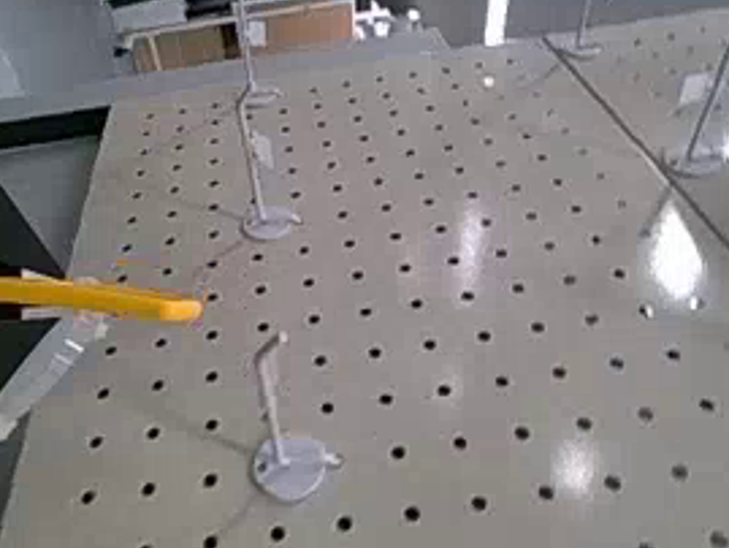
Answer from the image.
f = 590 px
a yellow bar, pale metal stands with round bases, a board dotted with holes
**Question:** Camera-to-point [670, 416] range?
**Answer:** approx. 27.9 cm

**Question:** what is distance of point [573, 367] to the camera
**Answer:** approx. 29.9 cm

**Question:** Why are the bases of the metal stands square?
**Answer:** They aren't square; they're round.

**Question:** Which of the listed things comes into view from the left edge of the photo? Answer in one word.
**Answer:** Bar

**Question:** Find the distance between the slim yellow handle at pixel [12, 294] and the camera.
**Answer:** approx. 10.3 cm

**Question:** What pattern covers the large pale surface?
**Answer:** It has rows of small, dark round holes.

